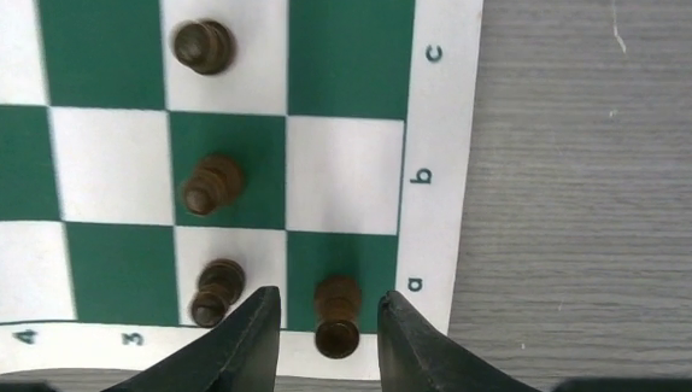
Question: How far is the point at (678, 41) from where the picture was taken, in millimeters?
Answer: About 163 mm.

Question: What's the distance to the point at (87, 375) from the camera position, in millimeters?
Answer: About 184 mm.

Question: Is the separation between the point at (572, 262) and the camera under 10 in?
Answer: Yes.

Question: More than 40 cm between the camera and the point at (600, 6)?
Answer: No.

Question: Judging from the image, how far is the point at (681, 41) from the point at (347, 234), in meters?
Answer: About 0.118 m.

